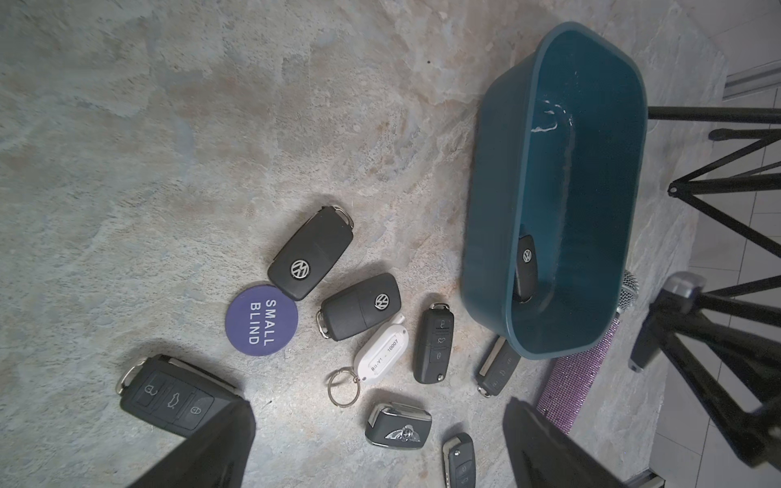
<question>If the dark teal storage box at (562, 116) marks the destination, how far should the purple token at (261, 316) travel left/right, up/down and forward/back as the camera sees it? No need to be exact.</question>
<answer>28 cm to the right, 18 cm up and 11 cm forward.</answer>
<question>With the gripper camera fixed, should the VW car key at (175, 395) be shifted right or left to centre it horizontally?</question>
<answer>Right.</answer>
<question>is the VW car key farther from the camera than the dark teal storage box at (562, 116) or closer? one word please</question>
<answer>Closer.</answer>
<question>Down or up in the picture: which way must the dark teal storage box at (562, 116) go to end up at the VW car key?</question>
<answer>Down.</answer>
